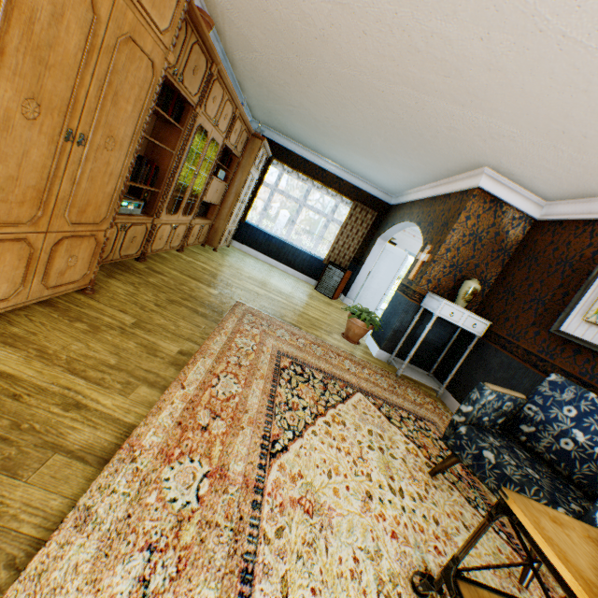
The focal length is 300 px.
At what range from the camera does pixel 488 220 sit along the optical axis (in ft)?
14.7

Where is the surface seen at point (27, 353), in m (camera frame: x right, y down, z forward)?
(-1.57, 0.32, 1.72)

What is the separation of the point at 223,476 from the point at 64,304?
185cm

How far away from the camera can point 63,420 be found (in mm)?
1462

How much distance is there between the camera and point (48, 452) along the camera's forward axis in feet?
4.25

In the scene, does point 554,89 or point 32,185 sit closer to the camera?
point 32,185

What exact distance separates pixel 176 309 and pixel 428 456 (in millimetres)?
2841

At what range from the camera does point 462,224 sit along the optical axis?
4492mm

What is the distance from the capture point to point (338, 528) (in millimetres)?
1586

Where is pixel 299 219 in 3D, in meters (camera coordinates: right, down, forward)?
(0.12, -20.76, 77.69)

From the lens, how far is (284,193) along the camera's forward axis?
27.3ft

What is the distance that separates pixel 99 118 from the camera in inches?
73.4

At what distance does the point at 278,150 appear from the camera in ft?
26.1

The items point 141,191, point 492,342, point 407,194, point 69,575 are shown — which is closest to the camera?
point 69,575

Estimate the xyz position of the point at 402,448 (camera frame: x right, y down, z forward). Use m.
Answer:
(0.91, 1.33, 2.64)

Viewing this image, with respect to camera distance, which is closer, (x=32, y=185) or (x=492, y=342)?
(x=32, y=185)

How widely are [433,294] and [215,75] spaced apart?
161 inches

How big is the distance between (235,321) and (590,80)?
366cm

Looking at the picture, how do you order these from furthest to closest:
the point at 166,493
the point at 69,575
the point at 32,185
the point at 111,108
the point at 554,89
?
the point at 554,89 > the point at 111,108 > the point at 32,185 > the point at 166,493 > the point at 69,575

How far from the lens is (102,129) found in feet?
6.32

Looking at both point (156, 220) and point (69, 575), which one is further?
point (156, 220)

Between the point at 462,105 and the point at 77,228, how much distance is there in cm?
376

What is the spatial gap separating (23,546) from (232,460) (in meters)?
0.87
